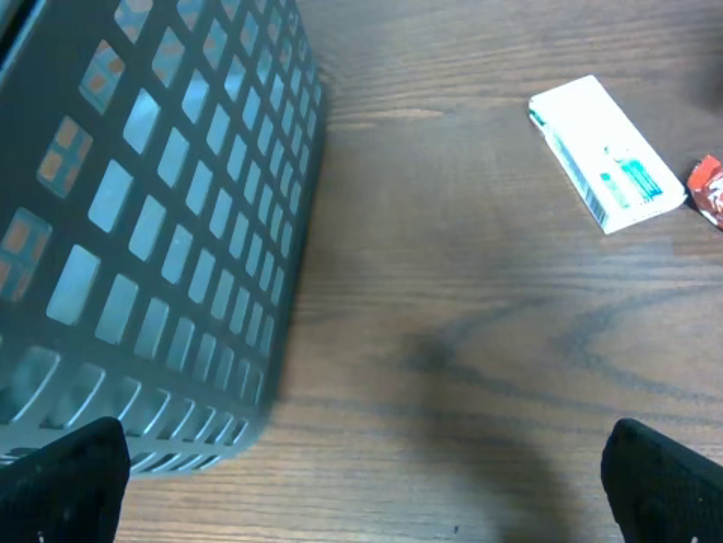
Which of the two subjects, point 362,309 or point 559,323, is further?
point 362,309

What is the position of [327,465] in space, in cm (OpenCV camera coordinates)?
(-2.2, 12.7, 32.0)

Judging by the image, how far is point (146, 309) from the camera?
0.19 metres

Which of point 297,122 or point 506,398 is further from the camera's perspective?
point 297,122

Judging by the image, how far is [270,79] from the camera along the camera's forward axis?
304 millimetres

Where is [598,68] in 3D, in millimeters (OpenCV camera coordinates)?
(196, -167, 400)

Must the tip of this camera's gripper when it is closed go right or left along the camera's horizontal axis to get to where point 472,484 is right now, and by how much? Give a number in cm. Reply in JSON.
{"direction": "right", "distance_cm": 6.7}

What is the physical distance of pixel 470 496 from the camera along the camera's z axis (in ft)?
0.95

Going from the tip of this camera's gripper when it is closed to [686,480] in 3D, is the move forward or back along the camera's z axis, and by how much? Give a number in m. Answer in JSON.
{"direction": "back", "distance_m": 0.024}

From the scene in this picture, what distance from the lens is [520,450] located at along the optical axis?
0.29 metres

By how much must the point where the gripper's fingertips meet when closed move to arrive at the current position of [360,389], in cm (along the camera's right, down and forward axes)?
(0.0, 4.7, 24.1)

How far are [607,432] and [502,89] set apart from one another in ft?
0.93

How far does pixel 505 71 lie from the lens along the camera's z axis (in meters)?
0.42

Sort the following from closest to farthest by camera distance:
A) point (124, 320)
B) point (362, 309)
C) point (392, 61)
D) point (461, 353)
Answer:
point (124, 320) → point (461, 353) → point (362, 309) → point (392, 61)

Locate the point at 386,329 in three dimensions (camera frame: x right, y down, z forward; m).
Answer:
(0.018, 0.041, 0.350)

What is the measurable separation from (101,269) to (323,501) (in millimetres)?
216

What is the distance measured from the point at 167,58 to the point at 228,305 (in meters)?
0.12

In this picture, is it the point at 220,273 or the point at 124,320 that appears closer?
the point at 124,320

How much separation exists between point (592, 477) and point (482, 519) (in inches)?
2.66

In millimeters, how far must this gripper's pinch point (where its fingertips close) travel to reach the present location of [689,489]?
55

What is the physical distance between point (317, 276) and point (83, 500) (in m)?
0.30

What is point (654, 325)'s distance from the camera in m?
0.30

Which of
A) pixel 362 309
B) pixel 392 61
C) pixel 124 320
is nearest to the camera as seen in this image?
pixel 124 320

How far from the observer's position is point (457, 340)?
1.093ft

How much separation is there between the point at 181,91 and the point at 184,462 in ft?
0.62

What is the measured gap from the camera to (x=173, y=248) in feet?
0.69

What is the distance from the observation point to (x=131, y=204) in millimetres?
182
